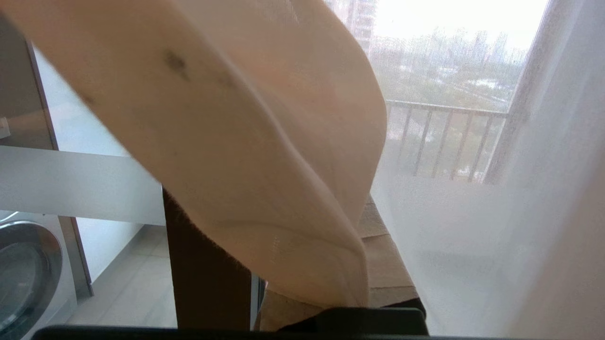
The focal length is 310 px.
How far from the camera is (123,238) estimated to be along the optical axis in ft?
5.680

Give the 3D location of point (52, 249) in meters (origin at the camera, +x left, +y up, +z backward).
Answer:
(1.071, -0.316, -1.257)

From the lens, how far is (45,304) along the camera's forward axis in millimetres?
1240

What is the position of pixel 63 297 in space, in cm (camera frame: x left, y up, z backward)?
(108.1, -54.7, -132.6)

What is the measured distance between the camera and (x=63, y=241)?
4.285 ft

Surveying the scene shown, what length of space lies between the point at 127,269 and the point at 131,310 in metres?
0.272

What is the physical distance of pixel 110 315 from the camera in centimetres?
142.1

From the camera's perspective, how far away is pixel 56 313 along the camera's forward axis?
130.0 cm

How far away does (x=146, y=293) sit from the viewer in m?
1.546

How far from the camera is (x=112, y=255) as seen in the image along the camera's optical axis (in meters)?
1.653

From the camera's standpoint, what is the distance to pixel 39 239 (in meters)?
1.195

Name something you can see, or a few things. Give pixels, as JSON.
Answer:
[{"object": "sheer", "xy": [496, 213]}]
